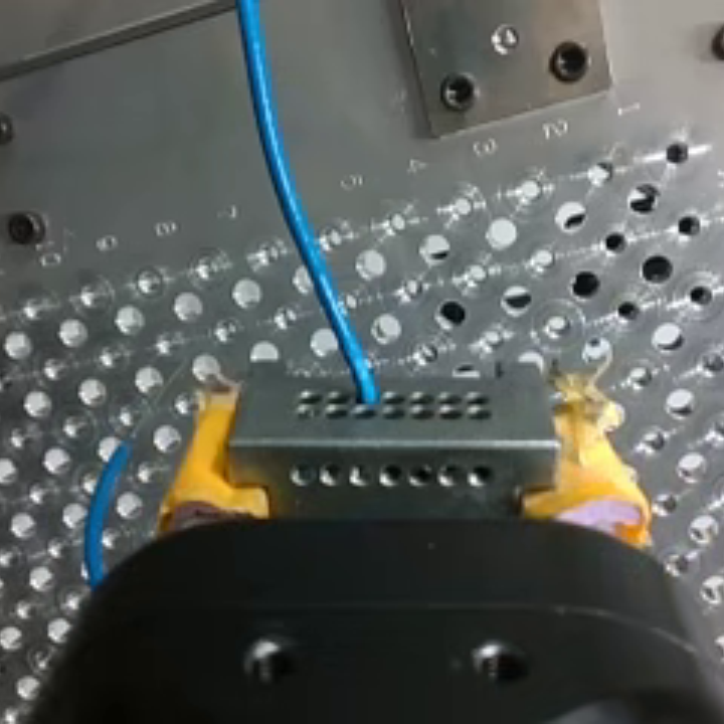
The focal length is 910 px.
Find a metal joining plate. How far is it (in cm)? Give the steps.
Pixel: (511, 52)
Edges: (418, 69), (601, 32)
Size in pixels = √((601 − 418)² + (69 − 32)²) = 187 px
Actual size ≈ 5.2 cm
Depth = focal length × actual size / size in pixels = 910 × 5.2 / 187 = 25.3 cm
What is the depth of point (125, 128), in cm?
28.6
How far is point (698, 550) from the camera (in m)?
0.29
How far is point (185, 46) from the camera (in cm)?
27.8
